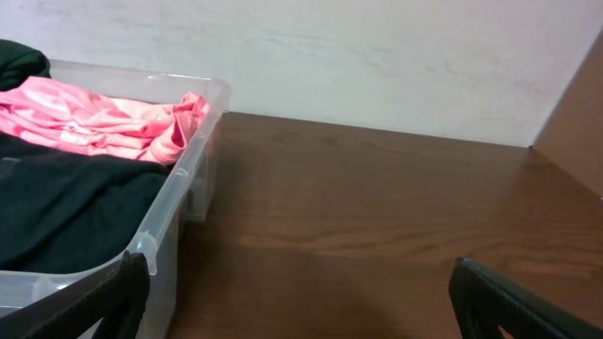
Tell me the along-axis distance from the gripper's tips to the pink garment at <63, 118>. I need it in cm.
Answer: About 17.4 cm
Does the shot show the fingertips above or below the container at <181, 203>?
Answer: Below
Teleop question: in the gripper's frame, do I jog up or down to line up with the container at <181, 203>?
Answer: Down
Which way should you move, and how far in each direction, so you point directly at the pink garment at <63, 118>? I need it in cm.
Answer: 19.8 cm to the left and 0.4 cm up
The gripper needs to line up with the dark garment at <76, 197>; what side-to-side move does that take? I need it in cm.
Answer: 12.7 cm to the left
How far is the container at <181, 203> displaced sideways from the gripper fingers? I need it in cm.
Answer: 7.1 cm to the left
